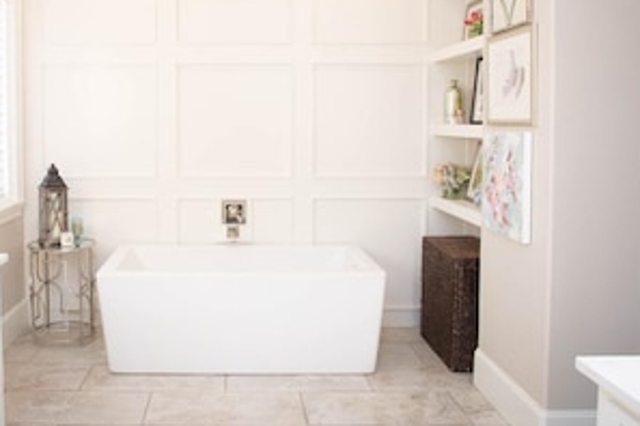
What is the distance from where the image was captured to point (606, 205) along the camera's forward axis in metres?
2.74

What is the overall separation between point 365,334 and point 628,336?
48.0 inches

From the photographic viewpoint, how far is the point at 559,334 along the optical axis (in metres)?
2.78

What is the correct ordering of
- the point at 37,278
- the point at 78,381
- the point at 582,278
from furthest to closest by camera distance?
the point at 37,278
the point at 78,381
the point at 582,278

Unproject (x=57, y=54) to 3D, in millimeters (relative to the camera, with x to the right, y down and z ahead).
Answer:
(-1704, -1023, 3832)

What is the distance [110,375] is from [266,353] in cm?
84

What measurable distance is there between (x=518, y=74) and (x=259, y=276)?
5.23 feet

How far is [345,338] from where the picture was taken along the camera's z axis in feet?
11.5

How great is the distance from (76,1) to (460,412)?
127 inches

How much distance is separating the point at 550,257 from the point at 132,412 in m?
1.96

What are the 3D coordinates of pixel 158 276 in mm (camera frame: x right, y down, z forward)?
(-871, 336, 3330)

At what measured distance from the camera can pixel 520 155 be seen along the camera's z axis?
9.36 feet

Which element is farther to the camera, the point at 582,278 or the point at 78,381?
the point at 78,381

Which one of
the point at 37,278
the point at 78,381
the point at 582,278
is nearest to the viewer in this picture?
the point at 582,278

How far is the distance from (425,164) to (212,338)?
181 cm

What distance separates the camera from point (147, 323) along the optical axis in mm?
3380

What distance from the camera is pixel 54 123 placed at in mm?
3896

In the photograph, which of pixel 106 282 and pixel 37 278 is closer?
pixel 106 282

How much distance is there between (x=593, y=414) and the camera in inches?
112

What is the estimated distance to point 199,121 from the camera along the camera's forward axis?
403 cm

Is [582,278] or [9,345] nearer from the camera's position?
[582,278]

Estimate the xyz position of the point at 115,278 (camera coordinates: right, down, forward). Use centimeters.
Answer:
(-110, 35, 331)

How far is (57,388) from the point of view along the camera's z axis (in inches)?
125
